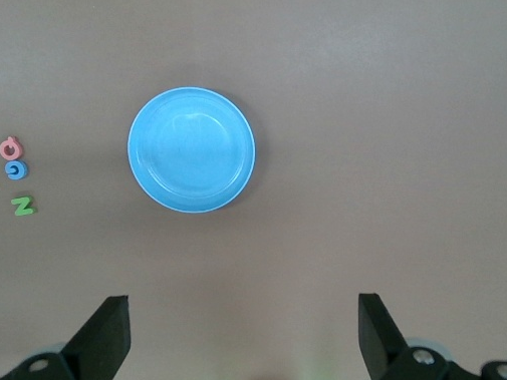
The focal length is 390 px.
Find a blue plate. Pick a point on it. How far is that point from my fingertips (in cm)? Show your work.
Where the fingertips would meet: at (243, 301), depth ≈ 16.4 cm
Blue plate: at (192, 147), depth ≈ 62.1 cm
Ahead = object depth - fingertip depth = 62.1 - 16.4 = 45.7 cm
Right of the fingertips ≈ -11.2 cm
Down from the fingertips ≈ -7.9 cm
Straight-line distance = sqrt(ahead^2 + right^2 + down^2) = sqrt(45.7^2 + (-11.2)^2 + (-7.9)^2) = 47.7 cm
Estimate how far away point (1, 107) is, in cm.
62.0
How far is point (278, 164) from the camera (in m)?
0.629
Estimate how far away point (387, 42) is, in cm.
59.1
